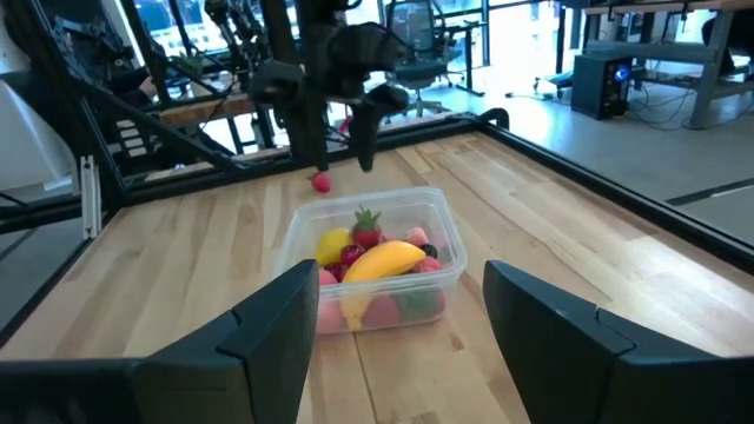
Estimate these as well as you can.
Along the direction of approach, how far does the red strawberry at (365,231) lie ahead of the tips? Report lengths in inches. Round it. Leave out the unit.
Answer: 11
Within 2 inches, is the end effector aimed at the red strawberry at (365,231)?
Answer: No.
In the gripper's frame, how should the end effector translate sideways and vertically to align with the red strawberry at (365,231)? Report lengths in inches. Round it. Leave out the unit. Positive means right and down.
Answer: (-1, 4)
